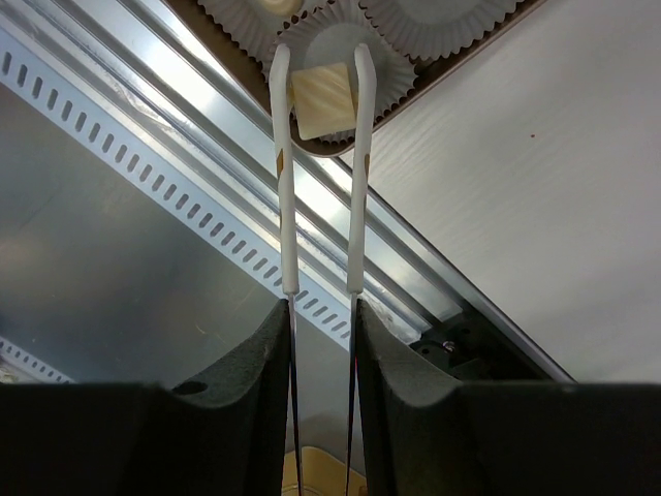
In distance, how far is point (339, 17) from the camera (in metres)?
0.194

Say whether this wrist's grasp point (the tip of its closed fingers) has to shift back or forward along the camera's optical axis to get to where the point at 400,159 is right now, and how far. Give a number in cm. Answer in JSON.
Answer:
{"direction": "forward", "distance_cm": 10.7}

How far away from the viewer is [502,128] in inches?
9.10

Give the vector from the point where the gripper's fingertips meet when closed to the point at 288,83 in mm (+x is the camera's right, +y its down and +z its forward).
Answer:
(-14, -87, 11)

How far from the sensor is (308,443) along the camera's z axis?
0.487 metres

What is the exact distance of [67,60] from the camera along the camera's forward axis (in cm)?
26.0

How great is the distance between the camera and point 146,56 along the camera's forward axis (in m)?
0.250

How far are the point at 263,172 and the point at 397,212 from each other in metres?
0.097

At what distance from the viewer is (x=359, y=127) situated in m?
0.157

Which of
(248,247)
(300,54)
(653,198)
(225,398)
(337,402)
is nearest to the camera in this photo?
(225,398)

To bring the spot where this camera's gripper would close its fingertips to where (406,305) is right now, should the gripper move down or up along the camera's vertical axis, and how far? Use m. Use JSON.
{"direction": "down", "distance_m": 0.025}

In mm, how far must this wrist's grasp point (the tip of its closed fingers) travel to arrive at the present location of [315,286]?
183

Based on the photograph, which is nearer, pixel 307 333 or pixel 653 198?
pixel 653 198

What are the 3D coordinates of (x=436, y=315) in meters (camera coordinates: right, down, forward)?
(0.087, 0.054, 0.327)

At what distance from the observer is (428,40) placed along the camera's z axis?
0.194 metres

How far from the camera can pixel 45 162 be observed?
31.4cm

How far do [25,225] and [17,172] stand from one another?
0.194 ft

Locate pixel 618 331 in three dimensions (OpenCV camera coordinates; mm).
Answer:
(217, 62, 300)

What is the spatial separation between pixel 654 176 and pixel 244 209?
26.0 centimetres

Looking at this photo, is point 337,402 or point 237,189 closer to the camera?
point 237,189

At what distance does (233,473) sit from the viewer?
6.2 cm

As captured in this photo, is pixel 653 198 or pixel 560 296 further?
pixel 560 296

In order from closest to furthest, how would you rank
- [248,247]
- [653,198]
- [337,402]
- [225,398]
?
[225,398] < [653,198] < [248,247] < [337,402]

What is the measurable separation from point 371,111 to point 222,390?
0.123m

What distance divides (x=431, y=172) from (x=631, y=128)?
109mm

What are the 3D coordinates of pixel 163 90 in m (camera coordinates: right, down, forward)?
(-0.107, -0.103, 0.260)

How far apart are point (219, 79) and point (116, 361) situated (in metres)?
0.369
